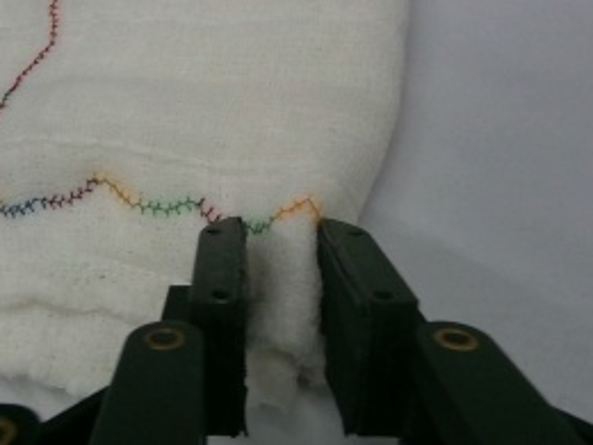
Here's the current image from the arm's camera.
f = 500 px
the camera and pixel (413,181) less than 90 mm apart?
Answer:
No.
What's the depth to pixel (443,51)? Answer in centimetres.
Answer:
~14.5 cm.
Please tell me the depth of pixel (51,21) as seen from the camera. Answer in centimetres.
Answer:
~14.4 cm.
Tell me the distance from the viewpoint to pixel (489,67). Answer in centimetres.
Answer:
~14.1 cm.
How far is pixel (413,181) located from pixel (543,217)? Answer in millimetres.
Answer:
~30 mm.
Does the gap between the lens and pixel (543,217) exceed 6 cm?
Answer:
Yes.
